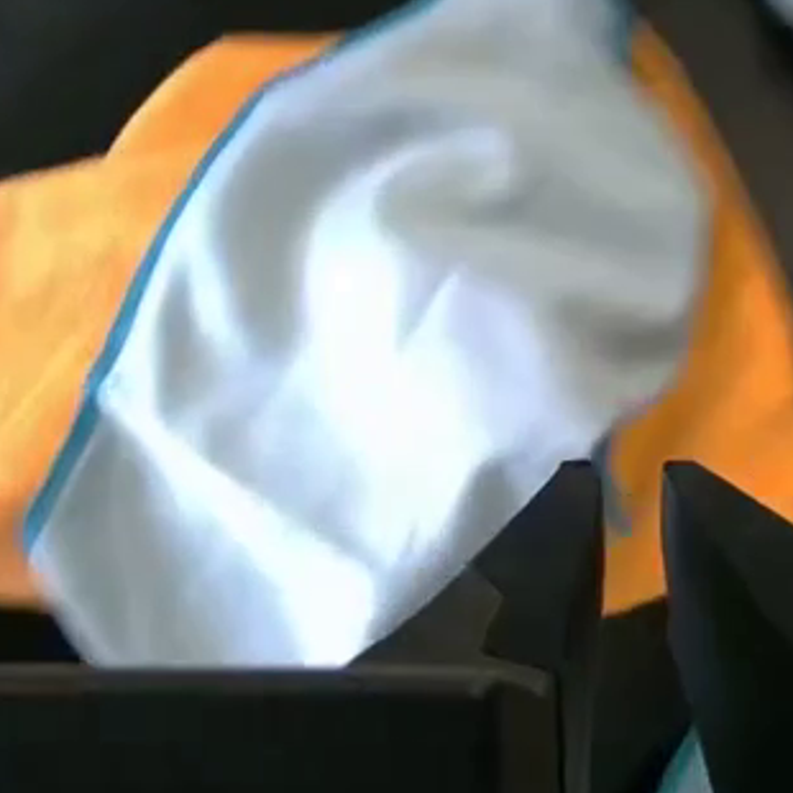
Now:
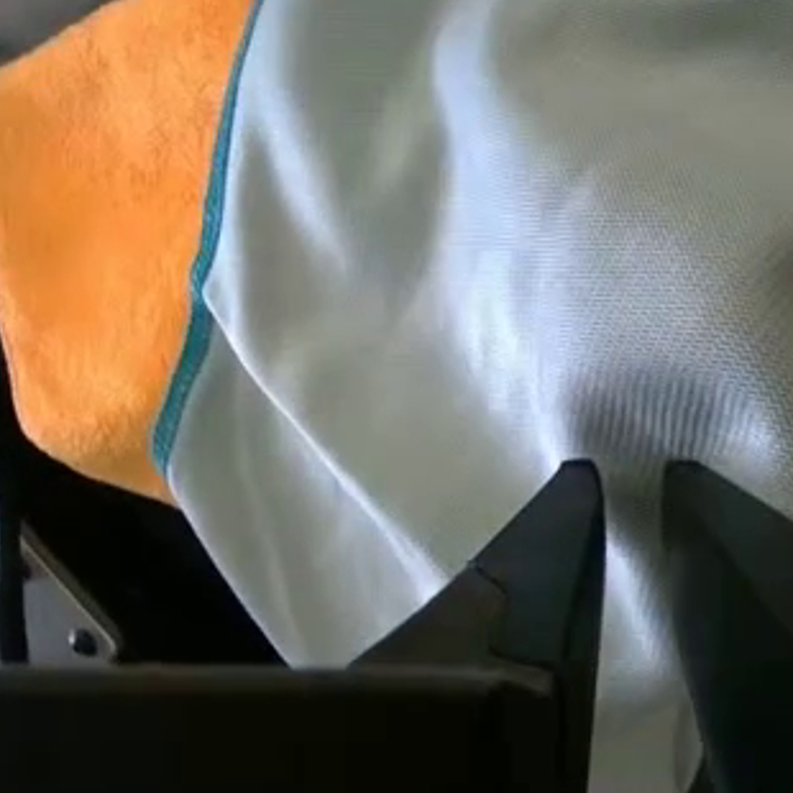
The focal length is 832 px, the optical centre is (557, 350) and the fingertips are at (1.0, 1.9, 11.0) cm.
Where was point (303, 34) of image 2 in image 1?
[233, 208]
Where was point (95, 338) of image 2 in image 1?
out of view
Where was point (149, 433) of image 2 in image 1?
[25, 507]
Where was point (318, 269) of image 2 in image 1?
[215, 366]
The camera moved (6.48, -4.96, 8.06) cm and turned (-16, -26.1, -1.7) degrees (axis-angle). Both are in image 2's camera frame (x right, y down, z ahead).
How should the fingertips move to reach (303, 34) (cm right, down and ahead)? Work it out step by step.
In image 1: (233, 208)
Lens distortion: small
Corrected for the turn = (233, 208) rotated by (16, 26.1, 1.7) degrees = (627, -39)
Shift in x = 627 - 303 = 324 px
Pixels from centre = 627 - 557 = 70 px
Depth = (focal length × move right - pixels from centre × move ahead) / shift = (832 × 6.48 - 70 × 8.06) / 324 = (5391.36 - 564.2) / 324 = 4827.16 / 324 = 14.9 cm
Right of the camera = (x - centre x) × depth / focal length = (303 - 557) × 14.9 / 832 = -4.5 cm
Down from the camera = (y - centre y) × depth / focal length = (34 - 350) × 14.9 / 832 = -5.7 cm
Offset = (right, down, depth) - fingertips = (-4.5, -5.7, 14.9) - (1.0, 1.9, 11.0) = (-5.5, -7.6, 3.9) cm
Would closing now pinch that exact spot? no
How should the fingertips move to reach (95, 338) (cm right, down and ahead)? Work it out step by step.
In image 1: out of view, so can't triangulate
Depth by eye ≈ 20.7 cm
Right of the camera = (x - centre x) × depth / focal length = (95 - 557) × 20.7 / 832 = -11.5 cm
Down from the camera = (y - centre y) × depth / focal length = (338 - 350) × 20.7 / 832 = -0.3 cm
Offset = (right, down, depth) - fingertips = (-11.5, -0.3, 20.7) - (1.0, 1.9, 11.0) = (-12.5, -2.2, 9.7) cm
Would closing now pinch that exact spot? no
